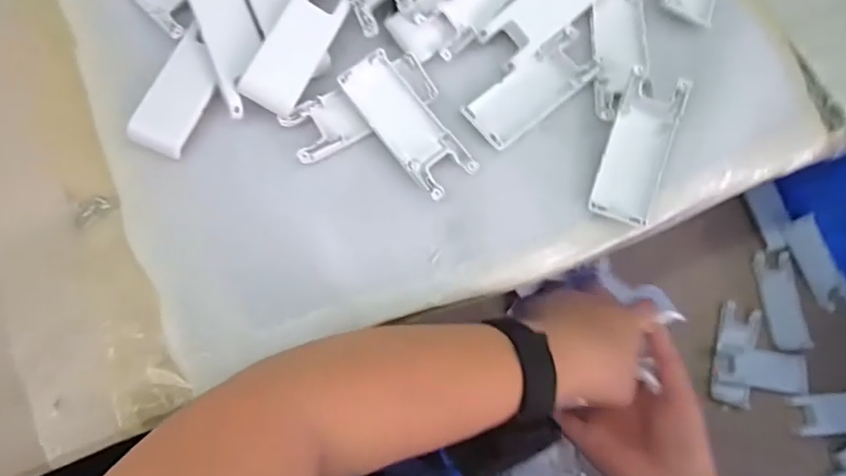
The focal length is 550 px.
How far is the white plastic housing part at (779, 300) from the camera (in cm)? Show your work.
Opposite edges: (768, 249), (794, 352)
True size ≈ 12.2 cm
Apparent size = √((794 − 768)² + (352 − 249)²) = 106 px
Distance = focal length × true size / apparent size = 550 × 12.2 / 106 = 63.3 cm
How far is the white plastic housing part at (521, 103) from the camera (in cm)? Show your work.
Opposite edges: (490, 145), (592, 63)
True size ≈ 9.3 cm
Apparent size = √((592 − 490)² + (145 − 63)²) = 131 px
Distance = focal length × true size / apparent size = 550 × 9.3 / 131 = 39.0 cm
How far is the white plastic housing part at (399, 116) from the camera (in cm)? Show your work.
Opposite edges: (342, 73), (443, 195)
True size ≈ 10.7 cm
Apparent size = √((443 − 342)² + (195 − 73)²) = 158 px
Distance = focal length × true size / apparent size = 550 × 10.7 / 158 = 37.2 cm
